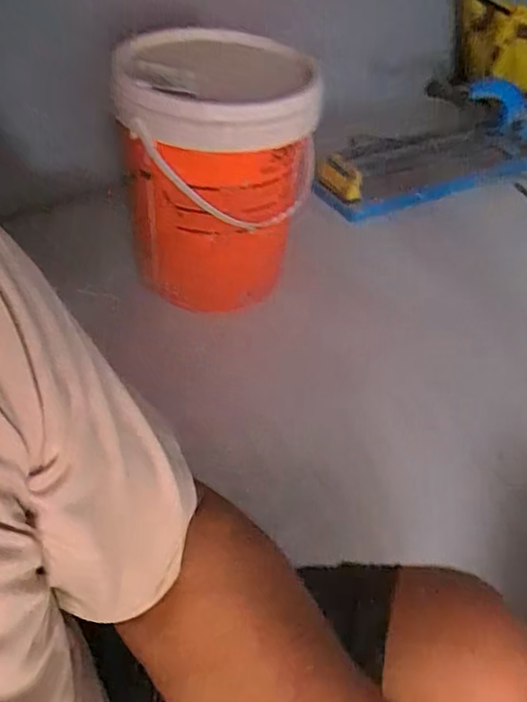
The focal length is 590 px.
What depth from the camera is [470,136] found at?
4.438 ft

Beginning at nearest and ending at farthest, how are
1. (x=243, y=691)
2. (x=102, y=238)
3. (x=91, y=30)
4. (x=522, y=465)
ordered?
(x=243, y=691)
(x=91, y=30)
(x=102, y=238)
(x=522, y=465)

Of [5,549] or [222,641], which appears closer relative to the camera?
[5,549]

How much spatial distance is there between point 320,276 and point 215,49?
0.443 m

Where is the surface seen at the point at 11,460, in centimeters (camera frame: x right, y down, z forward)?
(-9.1, 4.0, 21.2)

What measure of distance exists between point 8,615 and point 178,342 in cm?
93.3

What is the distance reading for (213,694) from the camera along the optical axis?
310mm

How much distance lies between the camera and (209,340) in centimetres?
112.3

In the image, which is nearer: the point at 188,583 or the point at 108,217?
the point at 188,583

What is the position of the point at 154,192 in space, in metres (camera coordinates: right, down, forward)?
(-0.164, -0.239, 0.891)

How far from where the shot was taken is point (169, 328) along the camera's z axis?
3.690 ft

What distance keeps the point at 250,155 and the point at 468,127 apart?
2.502ft

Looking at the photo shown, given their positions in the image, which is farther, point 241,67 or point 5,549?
point 241,67

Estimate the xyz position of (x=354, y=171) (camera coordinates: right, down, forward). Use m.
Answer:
(0.185, -0.366, 1.213)

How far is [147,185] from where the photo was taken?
34.85 inches

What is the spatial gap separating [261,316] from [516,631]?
73.0cm

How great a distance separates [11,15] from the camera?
0.815 m

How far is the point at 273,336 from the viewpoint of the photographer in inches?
44.38

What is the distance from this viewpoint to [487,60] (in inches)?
65.43

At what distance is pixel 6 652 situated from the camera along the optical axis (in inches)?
8.67

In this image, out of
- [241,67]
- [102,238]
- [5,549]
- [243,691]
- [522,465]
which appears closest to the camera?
[5,549]

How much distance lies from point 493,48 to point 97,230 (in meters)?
1.192

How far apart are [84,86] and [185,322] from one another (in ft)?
1.425
